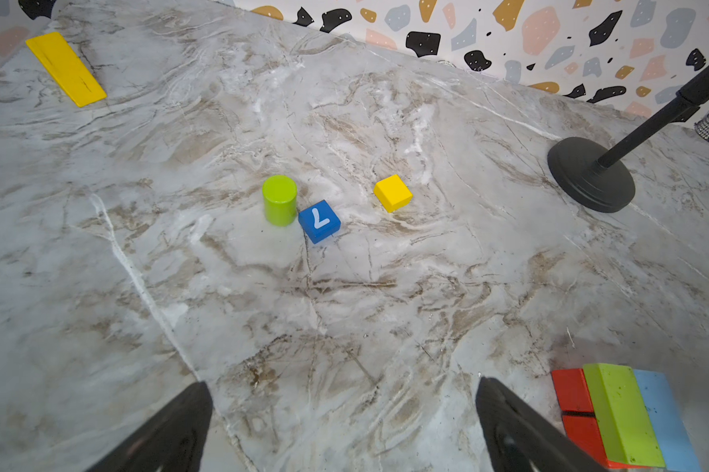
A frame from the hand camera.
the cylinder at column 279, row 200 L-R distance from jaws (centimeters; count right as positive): -5
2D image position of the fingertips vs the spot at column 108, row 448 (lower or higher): higher
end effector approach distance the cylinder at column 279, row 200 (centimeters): 16
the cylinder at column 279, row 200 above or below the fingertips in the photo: above
